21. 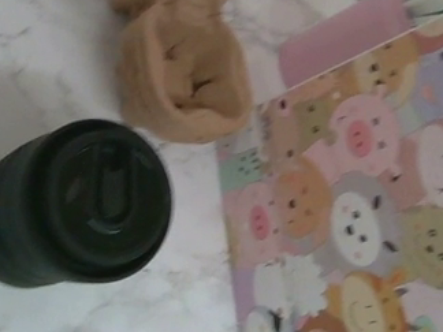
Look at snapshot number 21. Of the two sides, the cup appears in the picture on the left.
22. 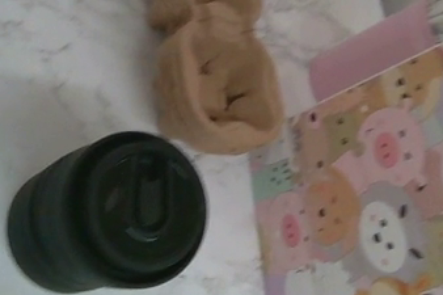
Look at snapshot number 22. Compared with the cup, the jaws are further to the right in the image.
